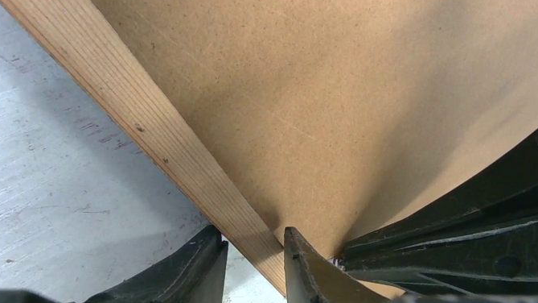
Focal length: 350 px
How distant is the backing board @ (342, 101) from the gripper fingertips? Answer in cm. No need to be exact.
7 cm

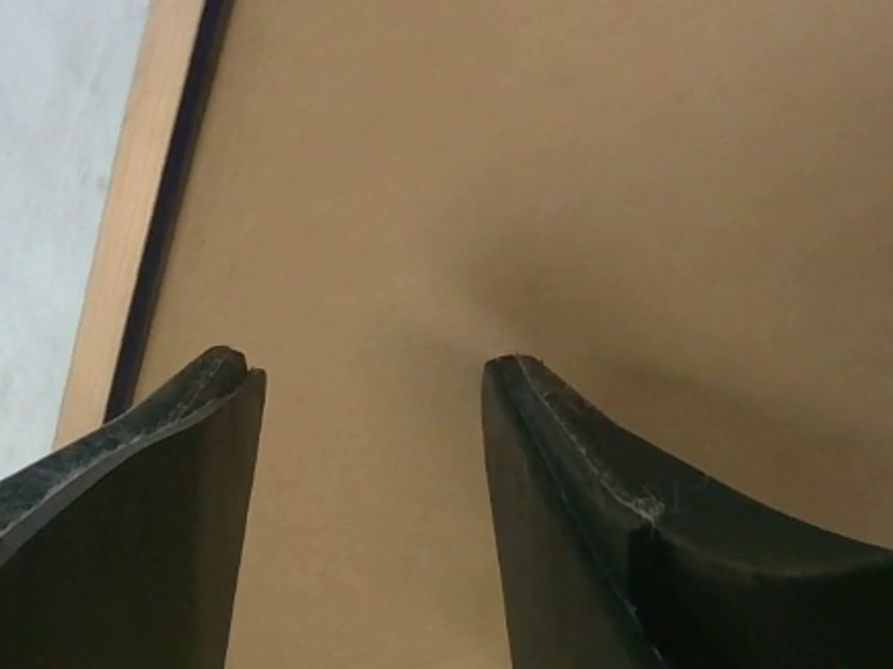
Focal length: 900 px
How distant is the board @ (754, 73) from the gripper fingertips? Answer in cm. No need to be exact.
9 cm

